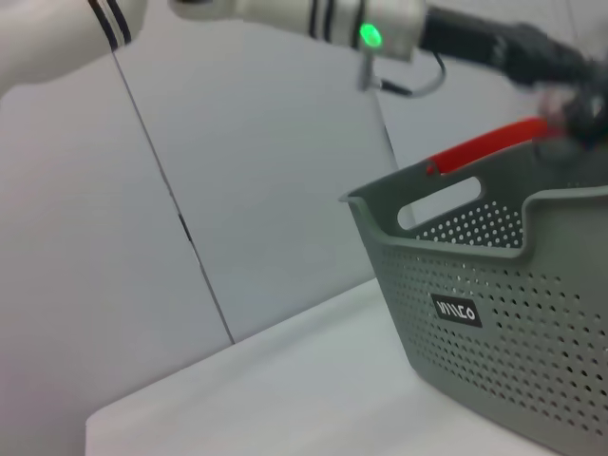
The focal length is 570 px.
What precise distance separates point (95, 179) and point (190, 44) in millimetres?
240

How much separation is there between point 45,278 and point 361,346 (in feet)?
1.498

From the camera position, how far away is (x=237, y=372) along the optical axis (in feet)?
2.534

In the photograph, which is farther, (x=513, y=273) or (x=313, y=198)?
(x=313, y=198)

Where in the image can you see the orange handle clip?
(484, 144)

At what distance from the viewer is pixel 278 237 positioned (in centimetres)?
91.7

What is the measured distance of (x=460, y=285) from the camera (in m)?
0.421

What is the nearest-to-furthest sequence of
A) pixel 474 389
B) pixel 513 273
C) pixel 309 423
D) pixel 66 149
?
1. pixel 513 273
2. pixel 474 389
3. pixel 309 423
4. pixel 66 149

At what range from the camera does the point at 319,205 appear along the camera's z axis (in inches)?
36.74

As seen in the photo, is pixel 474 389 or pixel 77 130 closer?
pixel 474 389

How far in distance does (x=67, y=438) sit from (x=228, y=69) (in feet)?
1.925

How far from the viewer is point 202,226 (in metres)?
0.880

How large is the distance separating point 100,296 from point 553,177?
62.7 centimetres

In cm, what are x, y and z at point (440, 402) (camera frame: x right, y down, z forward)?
(11.8, 15.6, 52.3)

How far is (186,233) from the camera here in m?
0.875

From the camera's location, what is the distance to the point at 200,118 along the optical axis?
0.865 m

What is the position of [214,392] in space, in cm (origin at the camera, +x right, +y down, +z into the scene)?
(-12.2, 20.8, 73.5)

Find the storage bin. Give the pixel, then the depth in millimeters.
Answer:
(493, 313), 398 millimeters

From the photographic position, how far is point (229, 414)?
2.162 feet
